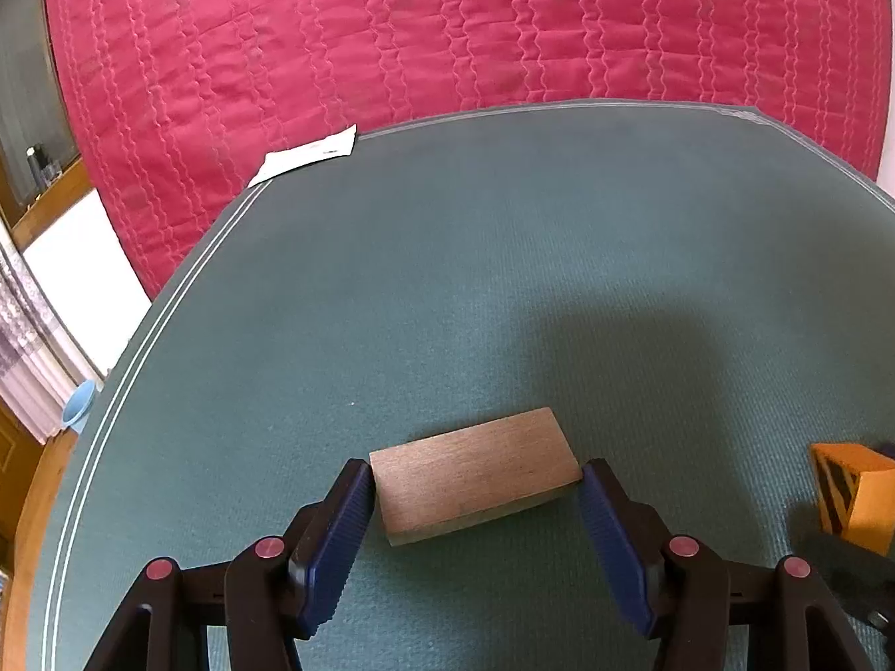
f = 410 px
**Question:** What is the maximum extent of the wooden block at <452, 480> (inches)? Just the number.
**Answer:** 2.3

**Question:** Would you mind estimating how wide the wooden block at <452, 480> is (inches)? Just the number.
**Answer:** 1.1

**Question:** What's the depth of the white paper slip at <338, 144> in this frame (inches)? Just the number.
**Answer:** 18.4

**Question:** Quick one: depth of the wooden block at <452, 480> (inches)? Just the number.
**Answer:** 4.5

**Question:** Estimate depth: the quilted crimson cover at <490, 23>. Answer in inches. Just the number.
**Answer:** 17.1

